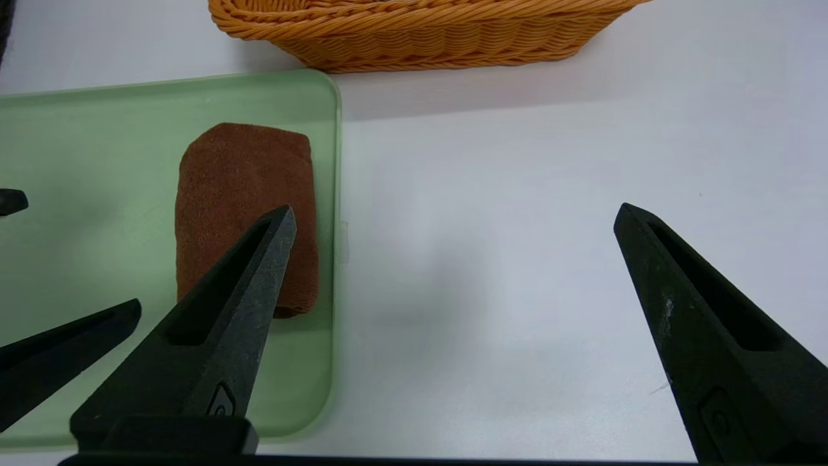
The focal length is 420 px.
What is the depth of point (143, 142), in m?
0.334
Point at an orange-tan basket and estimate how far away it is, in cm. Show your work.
Position in the image: (349, 36)
Opposite edges: (233, 36), (592, 36)
Size in the image = 592 - 233 = 359 px
True size ≈ 24.6 cm
Distance from the camera = focal length * true size / size in the image = 420 * 24.6 / 359 = 28.8 cm
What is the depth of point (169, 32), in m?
0.376
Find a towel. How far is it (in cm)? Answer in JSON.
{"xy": [246, 170], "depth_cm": 25.4}
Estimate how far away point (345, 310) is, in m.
0.279
